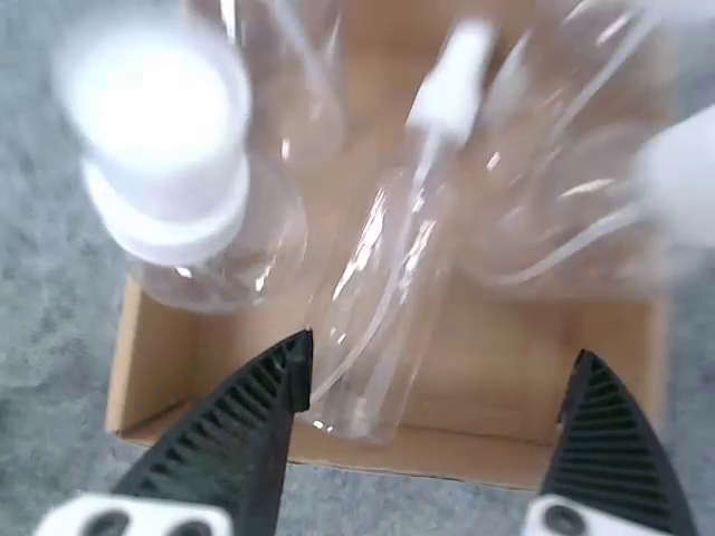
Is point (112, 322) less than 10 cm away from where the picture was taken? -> No
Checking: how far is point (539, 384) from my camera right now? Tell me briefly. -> Somewhere near 21.0 cm.
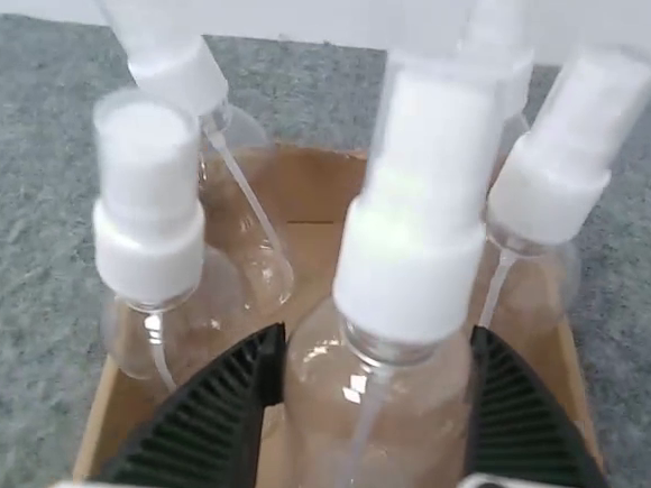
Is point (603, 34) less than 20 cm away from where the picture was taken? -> No
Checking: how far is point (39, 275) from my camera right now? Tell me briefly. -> Somewhere near 28.2 cm.
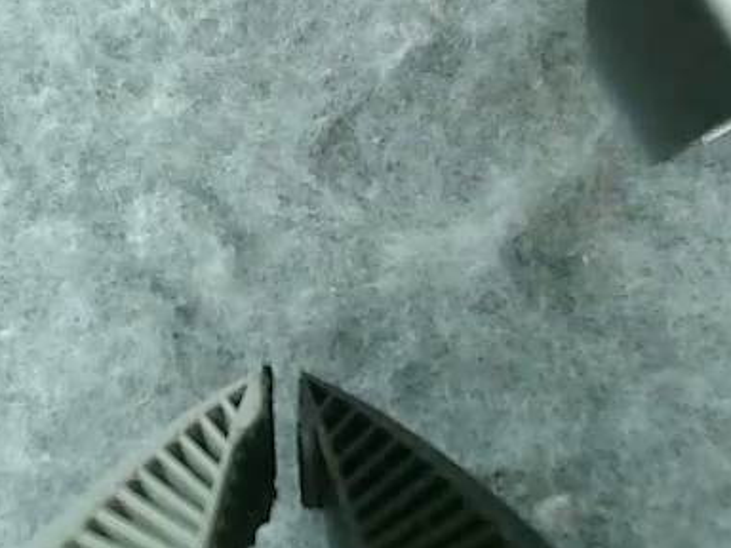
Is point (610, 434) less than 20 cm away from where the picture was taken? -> Yes
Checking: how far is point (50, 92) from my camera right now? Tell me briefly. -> Somewhere near 15.3 cm.
